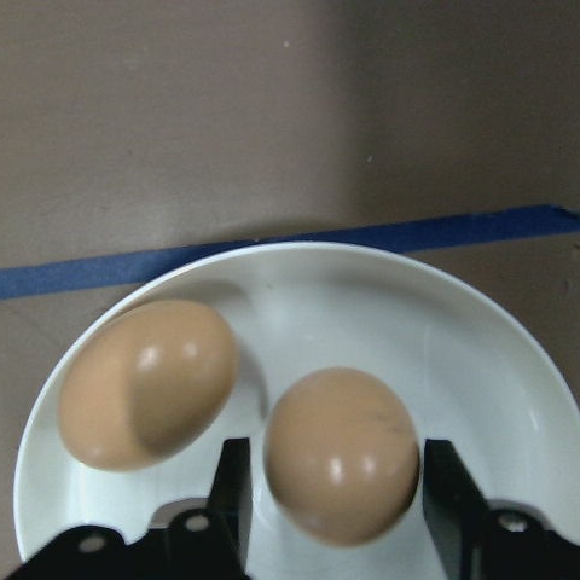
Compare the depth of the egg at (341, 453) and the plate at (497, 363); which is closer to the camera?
egg

